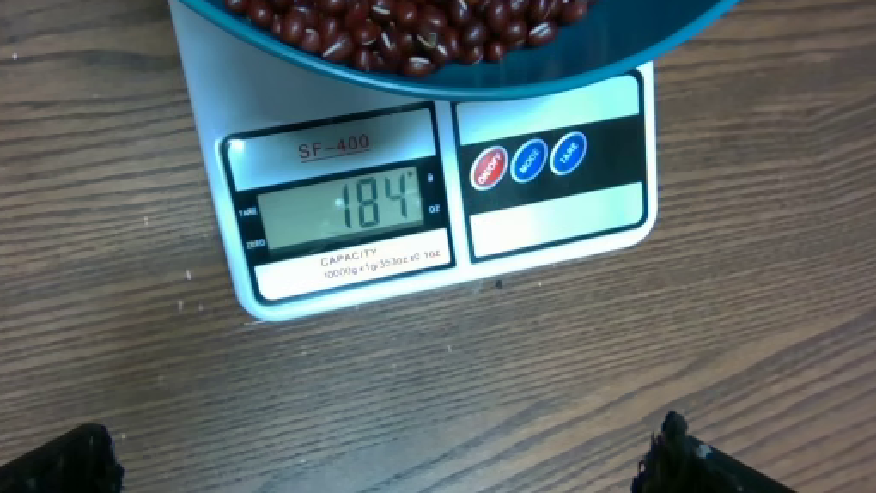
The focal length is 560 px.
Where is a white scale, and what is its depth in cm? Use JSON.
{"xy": [395, 196], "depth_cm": 18.5}
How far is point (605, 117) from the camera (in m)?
0.192
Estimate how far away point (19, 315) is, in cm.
18.7
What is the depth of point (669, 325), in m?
0.228
